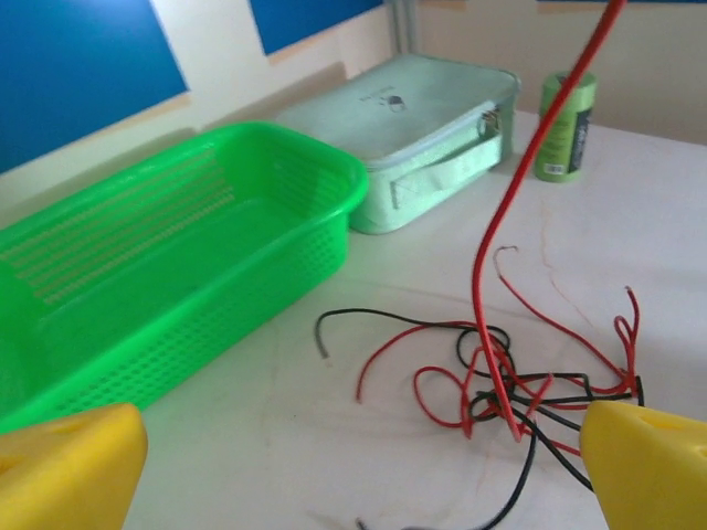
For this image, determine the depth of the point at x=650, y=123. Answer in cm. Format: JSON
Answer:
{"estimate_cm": 56.9}
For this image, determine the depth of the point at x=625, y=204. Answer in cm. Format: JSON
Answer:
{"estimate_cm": 44.0}
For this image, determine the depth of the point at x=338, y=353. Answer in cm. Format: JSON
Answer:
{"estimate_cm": 36.7}
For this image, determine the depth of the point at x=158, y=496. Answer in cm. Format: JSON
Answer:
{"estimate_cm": 30.3}
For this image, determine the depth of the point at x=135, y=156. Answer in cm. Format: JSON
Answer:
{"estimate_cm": 55.1}
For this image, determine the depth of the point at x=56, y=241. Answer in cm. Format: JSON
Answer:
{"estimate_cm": 45.2}
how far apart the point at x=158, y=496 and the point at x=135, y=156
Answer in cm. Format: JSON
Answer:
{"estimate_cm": 41.6}
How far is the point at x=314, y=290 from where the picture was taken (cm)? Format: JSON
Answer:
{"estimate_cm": 42.8}
